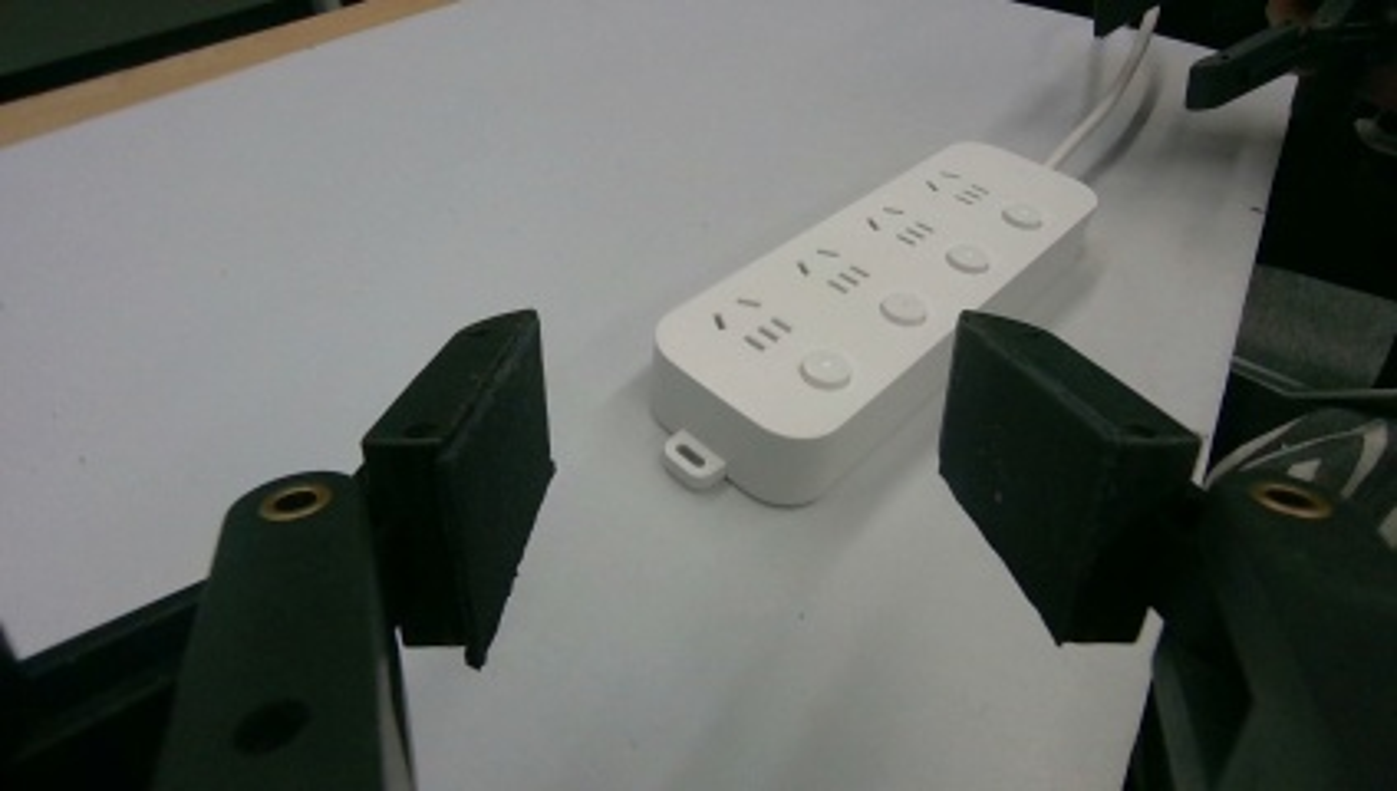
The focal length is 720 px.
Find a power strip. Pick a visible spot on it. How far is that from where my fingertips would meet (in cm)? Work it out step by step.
Where the fingertips would meet: pixel (730, 364), depth ≈ 10.8 cm
Power strip: pixel (802, 354), depth ≈ 22.0 cm
Ahead = object depth - fingertip depth = 22.0 - 10.8 = 11.2 cm
Right of the fingertips ≈ 2.7 cm
Down from the fingertips ≈ -0.8 cm
Distance = sqrt(ahead^2 + right^2 + down^2) = sqrt(11.2^2 + 2.7^2 + (-0.8)^2) = 11.5 cm
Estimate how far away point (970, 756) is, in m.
0.168
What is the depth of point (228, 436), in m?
0.229
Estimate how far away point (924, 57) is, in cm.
47.5
